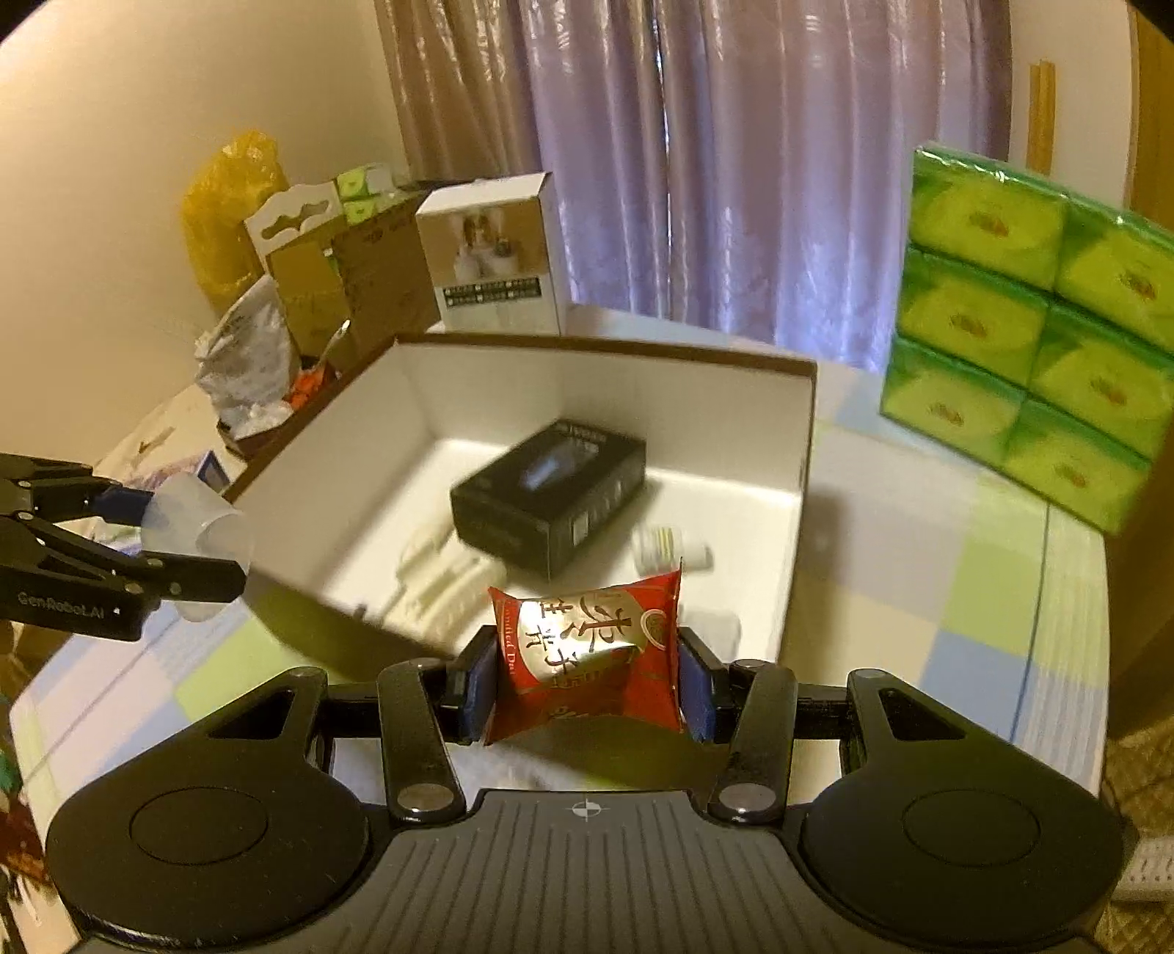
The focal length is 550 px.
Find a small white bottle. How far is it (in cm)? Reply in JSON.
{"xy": [658, 548], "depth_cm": 35.1}
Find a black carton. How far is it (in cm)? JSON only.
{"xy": [548, 494], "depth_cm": 33.9}
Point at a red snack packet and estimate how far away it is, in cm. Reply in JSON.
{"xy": [601, 650], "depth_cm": 12.5}
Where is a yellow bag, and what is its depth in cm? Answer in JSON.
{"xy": [242, 173], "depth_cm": 111.8}
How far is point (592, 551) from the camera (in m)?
0.386
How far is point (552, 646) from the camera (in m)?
0.127
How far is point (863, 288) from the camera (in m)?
1.158
